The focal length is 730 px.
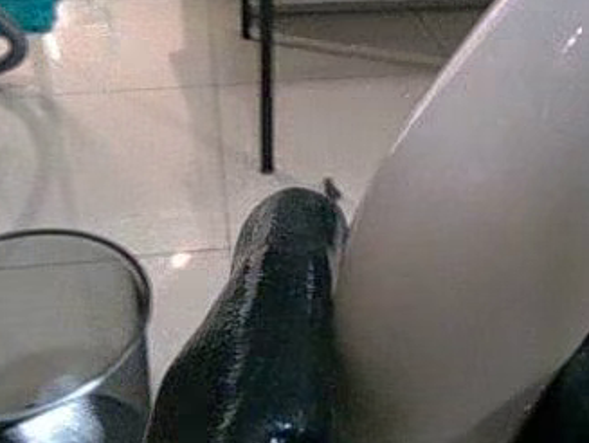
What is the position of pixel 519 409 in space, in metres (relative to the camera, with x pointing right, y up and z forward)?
(0.020, -0.016, 0.063)

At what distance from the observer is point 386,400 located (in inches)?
2.54

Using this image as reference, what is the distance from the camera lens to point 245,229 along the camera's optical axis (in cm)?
8.6

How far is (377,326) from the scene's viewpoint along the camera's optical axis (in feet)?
0.206

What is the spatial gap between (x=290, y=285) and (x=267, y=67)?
1020 millimetres

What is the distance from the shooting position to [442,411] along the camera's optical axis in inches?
2.49

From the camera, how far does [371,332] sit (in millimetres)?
63

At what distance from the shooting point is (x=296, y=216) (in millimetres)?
74

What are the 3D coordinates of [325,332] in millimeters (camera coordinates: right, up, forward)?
(3, -9, 61)

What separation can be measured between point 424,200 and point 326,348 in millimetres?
14

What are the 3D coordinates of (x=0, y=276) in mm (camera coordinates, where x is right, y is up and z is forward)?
(-289, -53, 750)

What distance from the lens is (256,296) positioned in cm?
6.1

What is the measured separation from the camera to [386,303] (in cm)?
6.2

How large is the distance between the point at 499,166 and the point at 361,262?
1.5 cm

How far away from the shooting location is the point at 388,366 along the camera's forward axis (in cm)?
6.3
